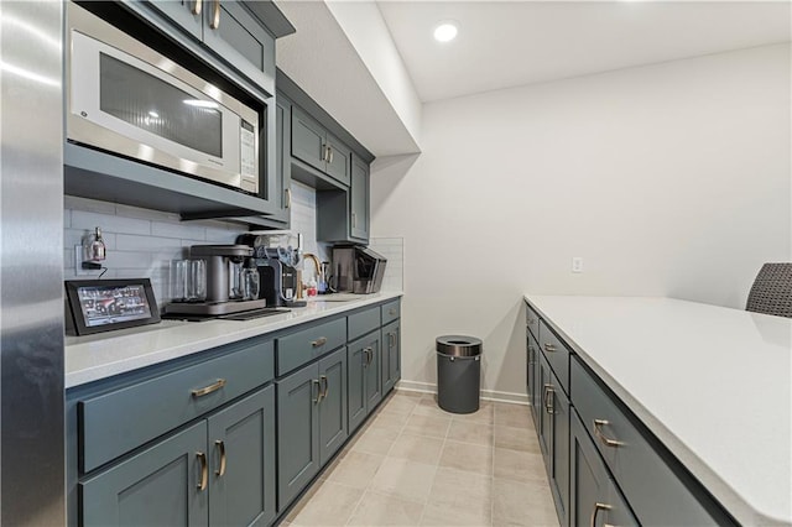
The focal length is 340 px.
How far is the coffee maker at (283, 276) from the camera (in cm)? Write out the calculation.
Endpoints: (280, 247), (280, 306)
Actual size ≈ 32.8 cm
Apparent size = 306 − 247 = 59 px
Distance = focal length × actual size / apparent size = 340 × 32.8 / 59 = 189.0 cm
